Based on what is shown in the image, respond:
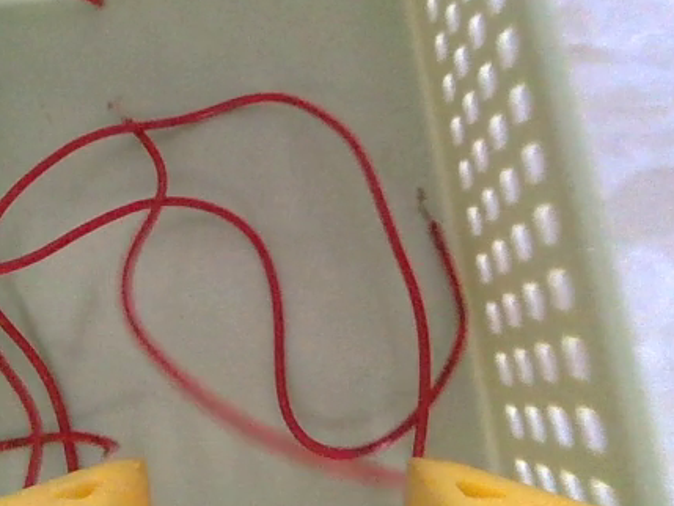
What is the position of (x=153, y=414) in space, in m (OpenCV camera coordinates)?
(-0.060, 0.053, 0.196)

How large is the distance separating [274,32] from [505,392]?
0.148 m

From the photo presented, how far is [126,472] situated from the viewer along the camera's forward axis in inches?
3.19

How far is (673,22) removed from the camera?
23.5 cm

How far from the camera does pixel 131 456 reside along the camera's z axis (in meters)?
0.193

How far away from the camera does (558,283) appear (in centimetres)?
14.2

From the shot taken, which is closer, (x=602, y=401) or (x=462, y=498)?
(x=462, y=498)

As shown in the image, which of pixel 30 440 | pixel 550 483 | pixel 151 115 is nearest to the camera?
pixel 550 483

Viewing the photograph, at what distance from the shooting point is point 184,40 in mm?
227

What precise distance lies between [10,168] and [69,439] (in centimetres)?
9.9

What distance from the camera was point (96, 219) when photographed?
0.679ft

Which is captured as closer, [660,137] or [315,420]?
[315,420]

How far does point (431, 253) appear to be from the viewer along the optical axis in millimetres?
209

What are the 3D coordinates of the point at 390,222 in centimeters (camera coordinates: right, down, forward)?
(1.7, -1.0, 21.2)

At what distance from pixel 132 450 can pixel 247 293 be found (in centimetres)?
6.3

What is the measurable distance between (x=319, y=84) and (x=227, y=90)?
1.33 inches

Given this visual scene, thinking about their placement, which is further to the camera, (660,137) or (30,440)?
(660,137)

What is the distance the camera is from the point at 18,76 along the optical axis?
222 mm

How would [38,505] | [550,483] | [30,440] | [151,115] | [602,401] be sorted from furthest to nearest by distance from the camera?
1. [151,115]
2. [30,440]
3. [550,483]
4. [602,401]
5. [38,505]

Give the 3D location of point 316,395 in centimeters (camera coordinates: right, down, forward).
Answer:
(-0.7, 4.6, 19.9)

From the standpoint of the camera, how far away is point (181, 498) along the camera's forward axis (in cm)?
19.1

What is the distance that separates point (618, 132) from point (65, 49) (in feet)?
0.667

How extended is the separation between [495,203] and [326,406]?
0.082 meters
